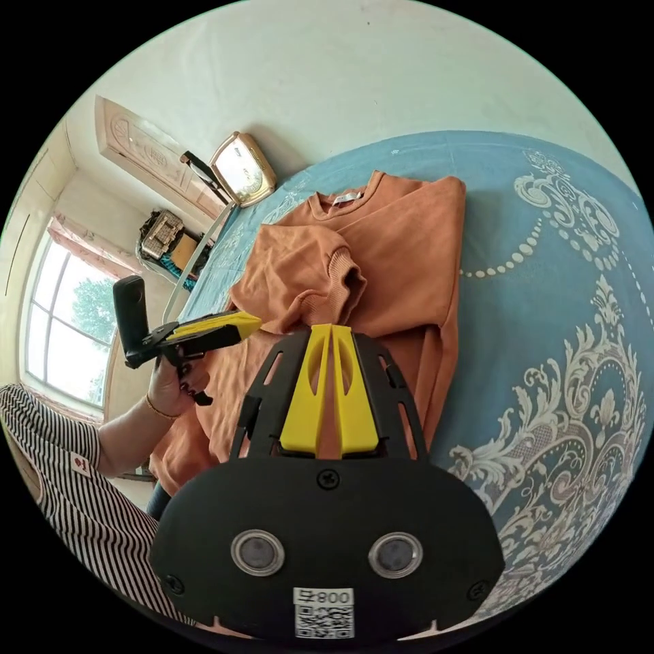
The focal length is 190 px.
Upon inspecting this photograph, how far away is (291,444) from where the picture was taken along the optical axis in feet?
0.197

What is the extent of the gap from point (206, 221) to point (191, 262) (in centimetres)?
167.1

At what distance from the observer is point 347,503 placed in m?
0.039

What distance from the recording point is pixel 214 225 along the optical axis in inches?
43.47

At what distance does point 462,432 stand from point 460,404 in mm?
36

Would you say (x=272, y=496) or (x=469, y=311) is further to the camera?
(x=469, y=311)

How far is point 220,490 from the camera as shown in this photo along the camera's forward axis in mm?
38

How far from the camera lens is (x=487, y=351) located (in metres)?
0.198

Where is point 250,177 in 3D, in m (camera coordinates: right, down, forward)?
(-0.509, -0.986, 0.912)

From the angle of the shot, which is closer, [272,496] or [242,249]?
[272,496]

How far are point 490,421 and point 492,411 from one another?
1.2cm

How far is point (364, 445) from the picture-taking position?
0.061 meters

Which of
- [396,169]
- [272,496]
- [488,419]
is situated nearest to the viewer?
[272,496]

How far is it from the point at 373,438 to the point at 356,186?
0.659m

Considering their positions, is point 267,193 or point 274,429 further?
point 267,193

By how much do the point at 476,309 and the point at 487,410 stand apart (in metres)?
0.138

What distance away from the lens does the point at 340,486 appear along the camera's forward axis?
0.142ft

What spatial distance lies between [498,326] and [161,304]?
4.380m

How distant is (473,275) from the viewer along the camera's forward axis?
0.239 m

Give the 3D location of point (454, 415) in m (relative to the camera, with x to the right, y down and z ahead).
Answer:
(0.155, 0.104, 0.196)

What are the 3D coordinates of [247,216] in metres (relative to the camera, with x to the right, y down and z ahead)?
(-0.528, -0.743, 1.021)

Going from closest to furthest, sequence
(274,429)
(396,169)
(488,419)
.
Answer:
(274,429) < (488,419) < (396,169)

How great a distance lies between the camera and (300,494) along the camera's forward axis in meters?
0.041
